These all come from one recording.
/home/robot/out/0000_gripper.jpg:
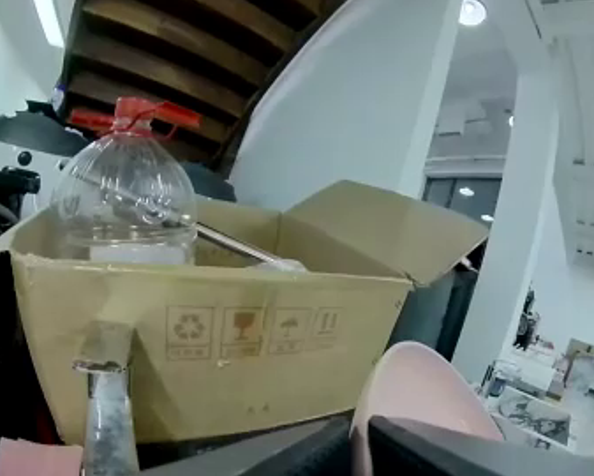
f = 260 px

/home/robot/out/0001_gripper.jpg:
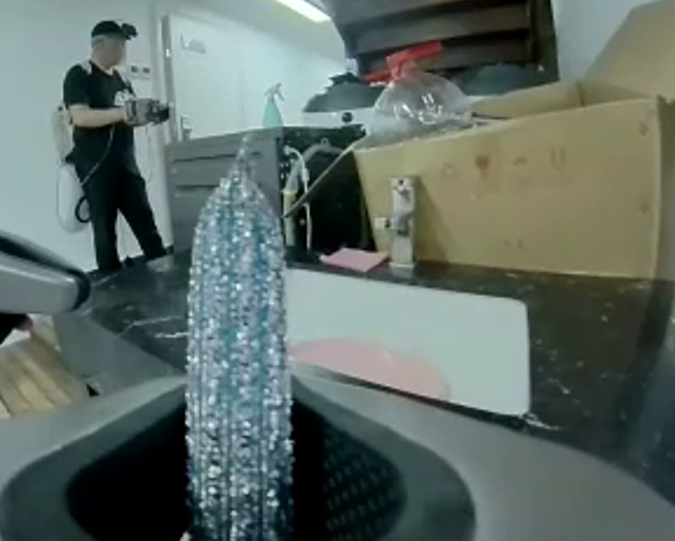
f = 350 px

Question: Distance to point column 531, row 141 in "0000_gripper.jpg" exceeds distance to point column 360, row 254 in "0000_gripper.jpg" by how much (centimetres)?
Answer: 54.4 cm.

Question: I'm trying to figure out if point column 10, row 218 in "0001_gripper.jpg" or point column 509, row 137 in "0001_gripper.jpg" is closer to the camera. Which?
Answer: Point column 509, row 137 in "0001_gripper.jpg" is nearer the lens.

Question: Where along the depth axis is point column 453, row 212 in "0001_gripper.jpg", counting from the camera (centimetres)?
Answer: It's about 66.4 cm away.

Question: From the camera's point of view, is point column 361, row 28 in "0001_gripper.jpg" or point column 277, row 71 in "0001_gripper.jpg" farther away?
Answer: Farther: point column 277, row 71 in "0001_gripper.jpg"

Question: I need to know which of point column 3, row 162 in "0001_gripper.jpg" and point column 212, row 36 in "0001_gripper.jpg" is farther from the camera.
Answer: I'd go with point column 212, row 36 in "0001_gripper.jpg".

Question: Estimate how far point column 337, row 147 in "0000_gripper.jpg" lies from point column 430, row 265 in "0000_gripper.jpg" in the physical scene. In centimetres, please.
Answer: Estimated: 76.7 cm.

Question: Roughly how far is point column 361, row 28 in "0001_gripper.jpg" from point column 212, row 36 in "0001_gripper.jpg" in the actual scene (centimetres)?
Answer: The distance is about 145.0 cm.

